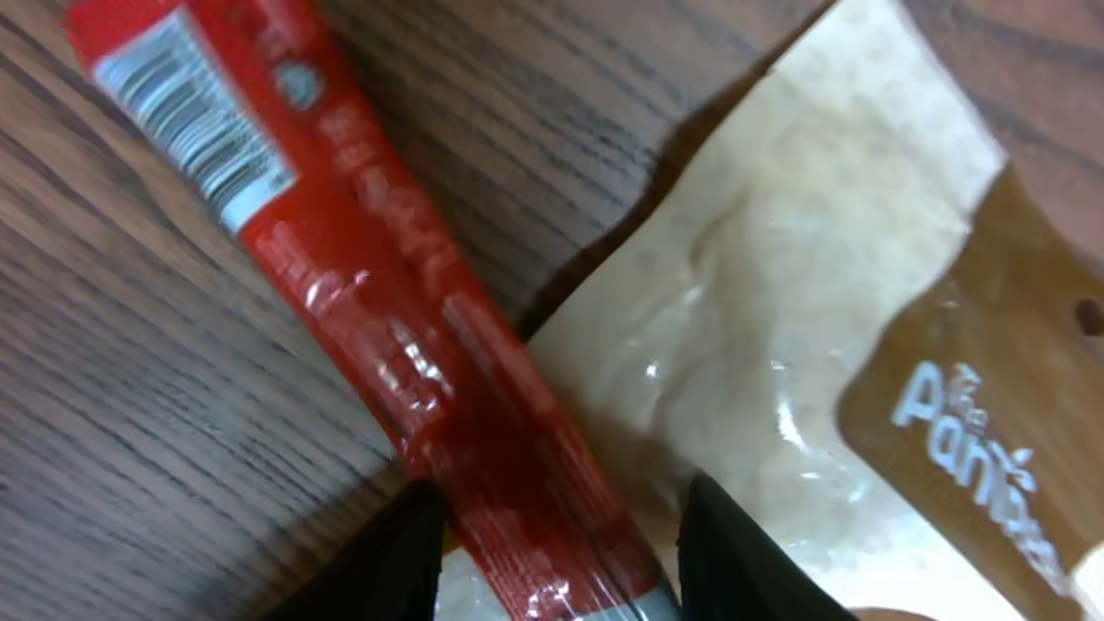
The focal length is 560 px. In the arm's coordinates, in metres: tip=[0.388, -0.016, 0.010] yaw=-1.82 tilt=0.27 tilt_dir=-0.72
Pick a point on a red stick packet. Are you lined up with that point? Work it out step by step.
Red stick packet: pixel (347, 259)
Where the gripper would land: (548, 510)
Offset right in the image ≈ -0.030 m
Offset up in the image ≈ 0.043 m
Image right, in the arm's axes = (cos(yaw), sin(yaw)) = (cos(-1.82), sin(-1.82)) = (-0.247, -0.969)
Image up, in the arm's axes = (-sin(yaw), cos(yaw)) = (0.969, -0.247)
Move = offset right · image right + offset up · image up = -0.030 · (-0.247, -0.969) + 0.043 · (0.969, -0.247) = (0.049, 0.018) m
New position = tip + move = (0.388, -0.016) + (0.049, 0.018) = (0.437, 0.002) m
Length of the move = √(0.049² + 0.018²) = 0.052 m
Lined up (within 0.02 m)? 0.052 ≥ 0.02, so no
